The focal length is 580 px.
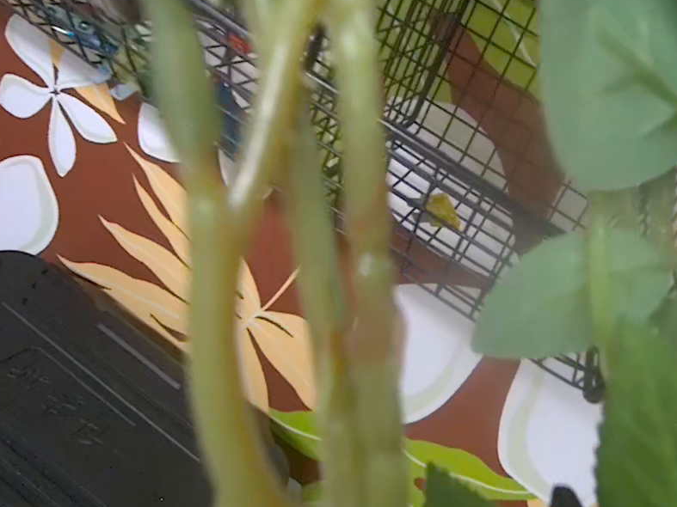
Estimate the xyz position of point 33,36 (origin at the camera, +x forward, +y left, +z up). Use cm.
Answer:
(42.5, 19.5, 13.7)

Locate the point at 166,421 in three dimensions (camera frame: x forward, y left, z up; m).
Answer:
(0.376, 0.093, -0.088)

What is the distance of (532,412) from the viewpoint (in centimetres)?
35.4

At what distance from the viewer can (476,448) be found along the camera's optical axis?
0.381 metres

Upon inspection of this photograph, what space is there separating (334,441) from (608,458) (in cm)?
3.6

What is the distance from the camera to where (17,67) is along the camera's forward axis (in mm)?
440

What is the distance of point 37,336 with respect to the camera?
1.288ft

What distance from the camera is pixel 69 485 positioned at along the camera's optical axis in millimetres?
331

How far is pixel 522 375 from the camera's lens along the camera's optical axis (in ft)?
1.142

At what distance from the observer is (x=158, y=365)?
405mm

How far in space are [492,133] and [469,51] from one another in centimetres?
4.3

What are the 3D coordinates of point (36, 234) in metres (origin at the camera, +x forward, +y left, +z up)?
(0.488, 0.215, 0.017)

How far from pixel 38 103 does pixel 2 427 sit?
206mm

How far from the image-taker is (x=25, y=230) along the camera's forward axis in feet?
1.615

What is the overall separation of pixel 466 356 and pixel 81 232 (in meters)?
0.291

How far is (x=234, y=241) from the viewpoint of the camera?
6.7 cm
